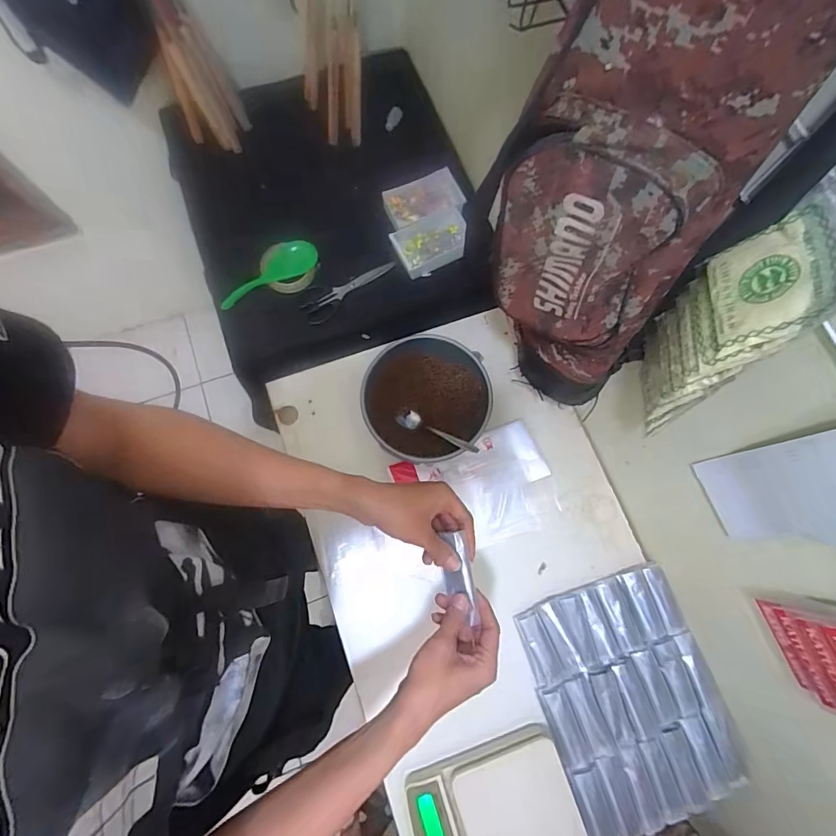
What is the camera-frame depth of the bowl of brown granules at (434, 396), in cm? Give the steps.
Edge pixels: (361, 398), (492, 398)
Physical size across the view ≈ 21.2 cm
Size in the image = 492 − 361 = 131 px
Focal length ≈ 440 px
Distance from the camera = focal length × physical size ÷ size in the image = 440 × 21.2 ÷ 131 = 71.2 cm
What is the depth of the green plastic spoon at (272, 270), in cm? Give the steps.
Edge pixels: (222, 301), (313, 277)
Physical size across the view ≈ 16.9 cm
Size in the image = √((313 − 222)² + (301 − 277)²) = 94 px
Distance from the camera = focal length × physical size ÷ size in the image = 440 × 16.9 ÷ 94 = 79.1 cm
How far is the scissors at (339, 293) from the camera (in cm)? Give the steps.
Edge pixels: (307, 317), (395, 266)
Physical size across the view ≈ 18.8 cm
Size in the image = √((395 − 307)² + (317 − 266)²) = 102 px
Distance from the camera = focal length × physical size ÷ size in the image = 440 × 18.8 ÷ 102 = 81.1 cm
